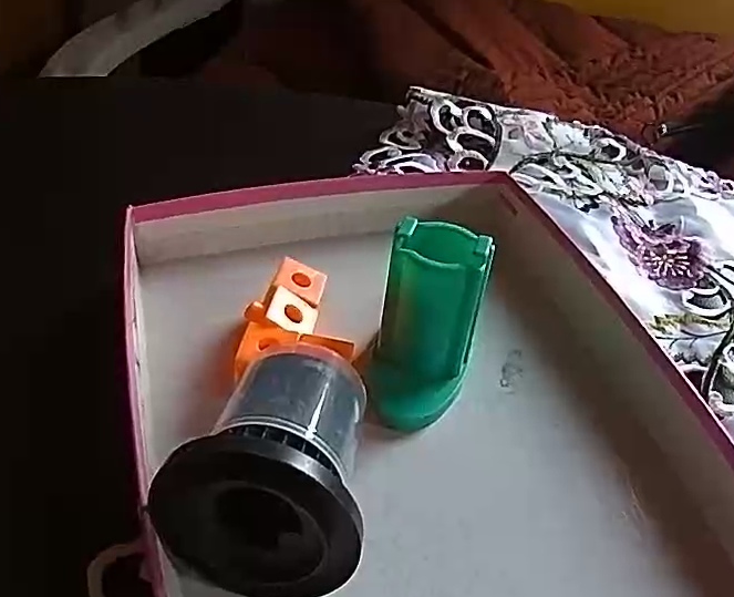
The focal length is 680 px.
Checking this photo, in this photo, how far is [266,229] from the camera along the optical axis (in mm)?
318

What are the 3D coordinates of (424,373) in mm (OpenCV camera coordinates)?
(21, 28, 251)

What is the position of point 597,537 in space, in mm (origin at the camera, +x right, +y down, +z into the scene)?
(77, 78, 208)

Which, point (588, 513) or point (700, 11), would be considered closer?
point (588, 513)

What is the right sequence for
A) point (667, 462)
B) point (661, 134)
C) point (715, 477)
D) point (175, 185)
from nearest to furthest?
point (715, 477) → point (667, 462) → point (175, 185) → point (661, 134)

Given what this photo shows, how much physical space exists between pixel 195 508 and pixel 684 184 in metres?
0.413

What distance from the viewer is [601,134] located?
455 mm

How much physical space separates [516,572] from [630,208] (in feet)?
0.935

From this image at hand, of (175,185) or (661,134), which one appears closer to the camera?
(175,185)

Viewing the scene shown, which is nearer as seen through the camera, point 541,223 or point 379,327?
point 379,327

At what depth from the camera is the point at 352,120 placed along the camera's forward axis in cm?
45.4

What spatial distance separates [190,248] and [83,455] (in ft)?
0.381

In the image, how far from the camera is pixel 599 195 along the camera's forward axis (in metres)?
0.406

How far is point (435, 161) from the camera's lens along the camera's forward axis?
0.409 meters

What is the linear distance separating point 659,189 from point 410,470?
0.312 metres

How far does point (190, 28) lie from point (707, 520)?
961mm

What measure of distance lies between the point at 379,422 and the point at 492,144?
9.26 inches

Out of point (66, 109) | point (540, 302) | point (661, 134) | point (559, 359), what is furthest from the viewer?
point (661, 134)

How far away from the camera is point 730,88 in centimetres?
66.1

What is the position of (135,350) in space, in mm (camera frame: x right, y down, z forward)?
(-82, 16, 231)

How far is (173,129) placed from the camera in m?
0.431

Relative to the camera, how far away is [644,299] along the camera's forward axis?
33.1cm

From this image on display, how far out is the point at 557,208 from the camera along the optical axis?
37.8 cm
